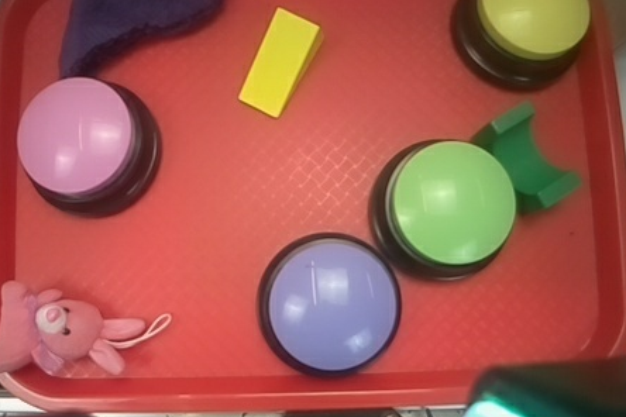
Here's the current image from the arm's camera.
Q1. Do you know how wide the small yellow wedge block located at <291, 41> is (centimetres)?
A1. 3.1 centimetres

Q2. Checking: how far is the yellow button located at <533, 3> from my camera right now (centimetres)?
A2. 26.7 centimetres

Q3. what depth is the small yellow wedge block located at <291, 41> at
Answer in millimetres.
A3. 285 millimetres

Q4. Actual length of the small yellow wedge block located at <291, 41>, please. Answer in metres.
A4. 0.062 metres

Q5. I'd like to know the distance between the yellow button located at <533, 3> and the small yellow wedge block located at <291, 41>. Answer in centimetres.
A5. 14.9 centimetres

